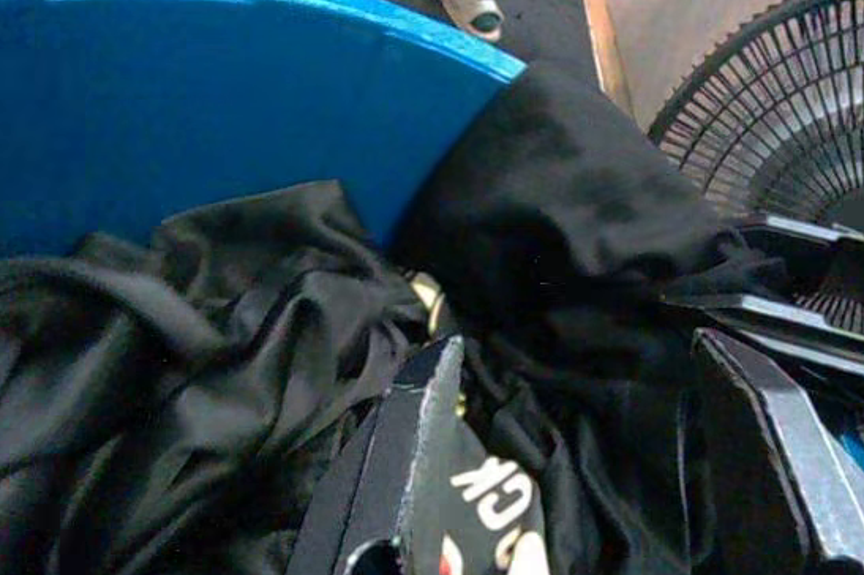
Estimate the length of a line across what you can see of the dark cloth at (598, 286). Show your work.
Real size ≈ 17.9 cm
Edge pixels: (520, 77), (699, 555)
Size in pixels = √((699 − 520)² + (555 − 77)²) = 510 px
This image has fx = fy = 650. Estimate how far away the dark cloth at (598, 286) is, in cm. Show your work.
Depth = focal length × real size ÷ size in pixels = 650 × 17.9 ÷ 510 = 22.8 cm
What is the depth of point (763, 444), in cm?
7.8
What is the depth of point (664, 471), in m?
0.214
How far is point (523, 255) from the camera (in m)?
0.252
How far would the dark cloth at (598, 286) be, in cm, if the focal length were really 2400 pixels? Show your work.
Depth = focal length × real size ÷ size in pixels = 2400 × 17.9 ÷ 510 = 84.2 cm
